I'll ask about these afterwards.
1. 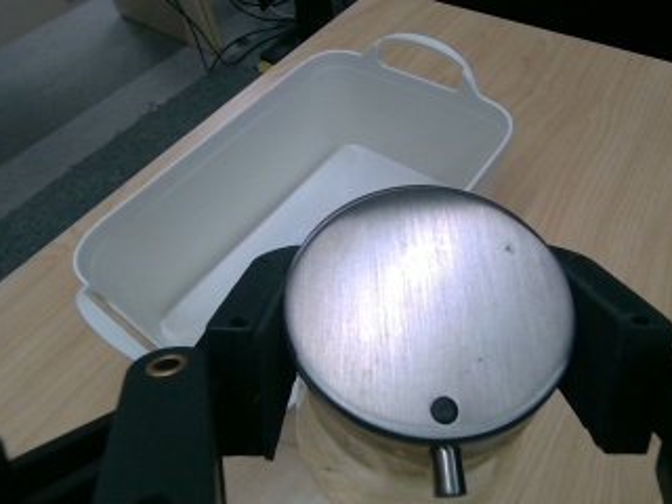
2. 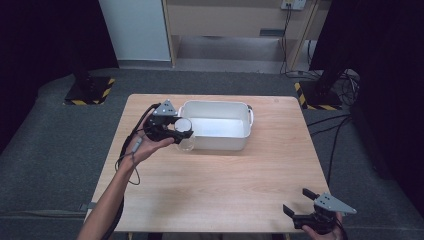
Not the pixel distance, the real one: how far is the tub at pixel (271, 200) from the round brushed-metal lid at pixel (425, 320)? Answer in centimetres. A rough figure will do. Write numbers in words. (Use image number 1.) thirty-three centimetres
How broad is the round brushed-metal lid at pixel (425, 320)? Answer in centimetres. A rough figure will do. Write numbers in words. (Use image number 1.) five centimetres
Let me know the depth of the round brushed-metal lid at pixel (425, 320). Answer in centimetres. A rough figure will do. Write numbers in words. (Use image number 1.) seven centimetres
